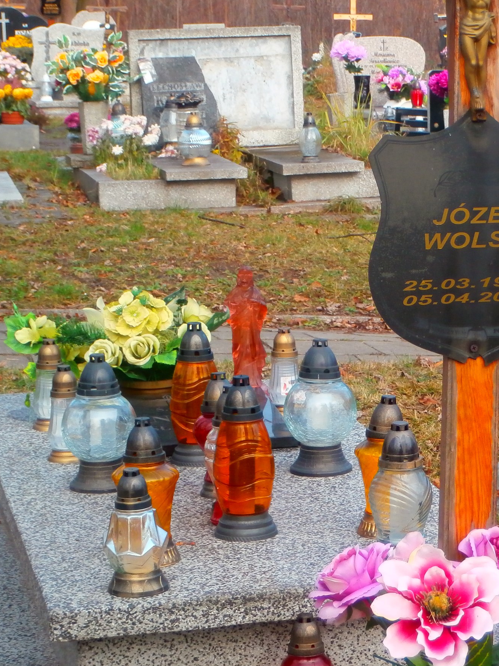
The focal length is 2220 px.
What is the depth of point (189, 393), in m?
4.76
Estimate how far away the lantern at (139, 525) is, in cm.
380.6
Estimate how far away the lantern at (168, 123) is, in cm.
1277.8
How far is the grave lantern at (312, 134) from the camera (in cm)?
1228.0
